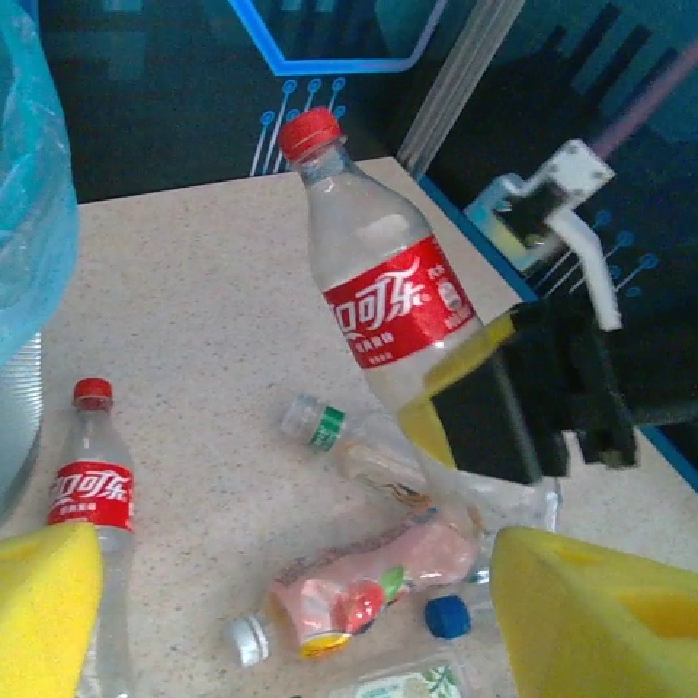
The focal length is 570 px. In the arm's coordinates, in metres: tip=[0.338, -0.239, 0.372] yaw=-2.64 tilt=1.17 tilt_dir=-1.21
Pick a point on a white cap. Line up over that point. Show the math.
White cap: at (246, 631)
Where the gripper would land: below the picture
Offset right in the picture ≈ 0.067 m
Offset up in the picture ≈ 0.055 m
Picture right, in the arm's axes = (cos(yaw), sin(yaw)) = (cos(-2.64), sin(-2.64)) = (-0.877, -0.481)
Picture up, in the arm's axes = (-sin(yaw), cos(yaw)) = (0.481, -0.877)
Move = offset right × picture right + offset up × picture up = 0.067 × (-0.877, -0.481) + 0.055 × (0.481, -0.877) = (-0.032, -0.080) m
Target = tip + move = (0.338, -0.239) + (-0.032, -0.080) = (0.306, -0.319) m
Length of the move = √((-0.032)² + (-0.080)²) = 0.086 m
Lined up before moving (within 0.02 m)? 0.086 ≥ 0.02, so no
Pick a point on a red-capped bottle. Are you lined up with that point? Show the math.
Red-capped bottle: at (93, 486)
Where the gripper would land: below the picture
Offset right in the picture ≈ -0.049 m
Offset up in the picture ≈ 0.134 m
Picture right, in the arm's axes = (cos(yaw), sin(yaw)) = (cos(-2.64), sin(-2.64)) = (-0.877, -0.481)
Picture up, in the arm's axes = (-sin(yaw), cos(yaw)) = (0.481, -0.877)
Move = offset right × picture right + offset up × picture up = -0.049 × (-0.877, -0.481) + 0.134 × (0.481, -0.877) = (0.107, -0.094) m
Target = tip + move = (0.338, -0.239) + (0.107, -0.094) = (0.445, -0.333) m
Length of the move = √(0.107² + (-0.094)²) = 0.142 m
Lined up (within 0.02 m)? 0.142 ≥ 0.02, so no
